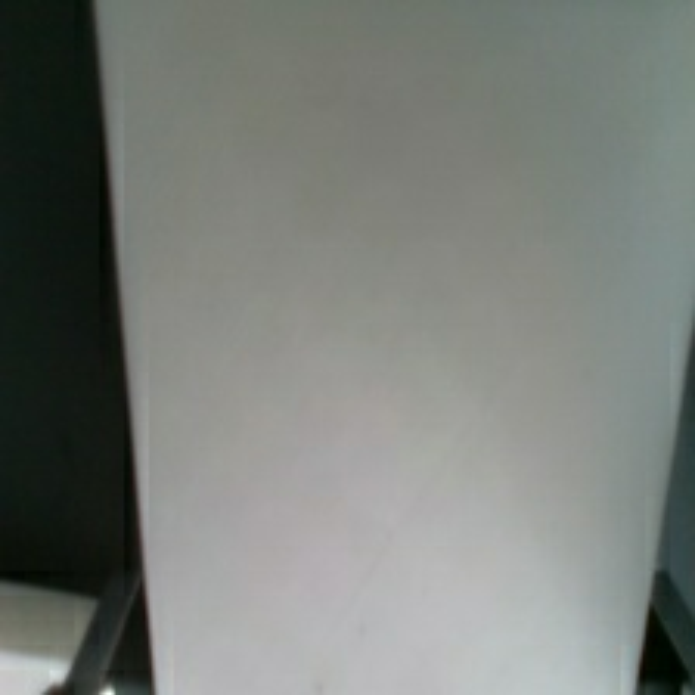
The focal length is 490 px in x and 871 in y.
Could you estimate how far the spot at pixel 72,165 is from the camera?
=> 21.6 centimeters
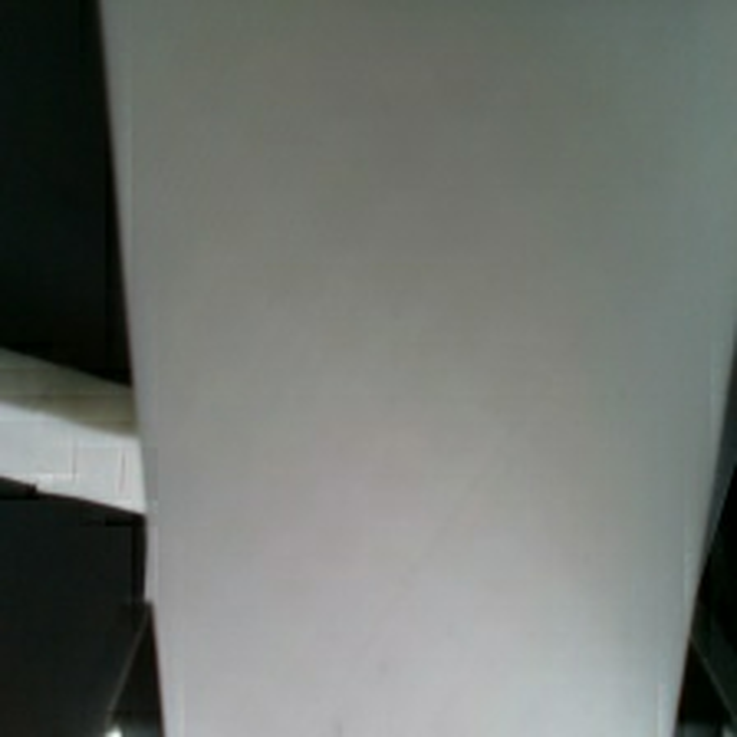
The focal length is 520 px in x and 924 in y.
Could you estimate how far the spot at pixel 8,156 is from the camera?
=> 21.0 centimeters
